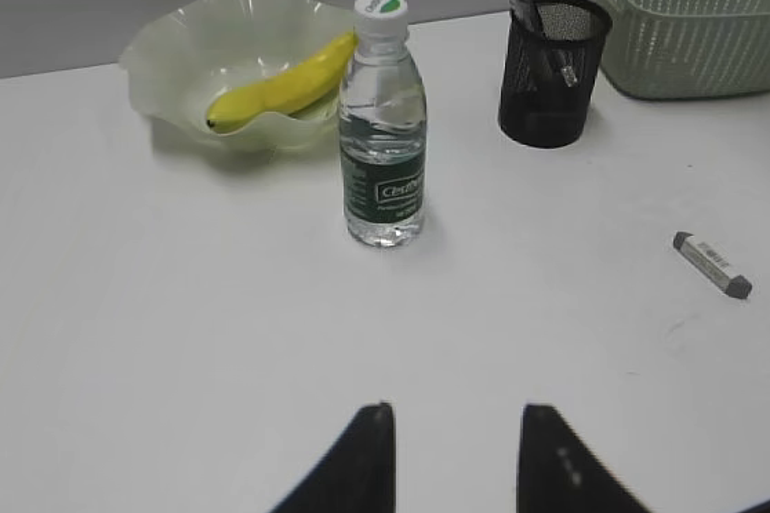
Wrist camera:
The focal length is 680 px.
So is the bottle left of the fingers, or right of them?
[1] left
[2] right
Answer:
[1] left
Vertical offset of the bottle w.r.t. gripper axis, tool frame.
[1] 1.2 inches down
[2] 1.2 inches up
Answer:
[2] 1.2 inches up
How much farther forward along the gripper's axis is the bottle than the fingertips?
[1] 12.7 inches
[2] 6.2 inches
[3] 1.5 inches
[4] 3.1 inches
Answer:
[1] 12.7 inches
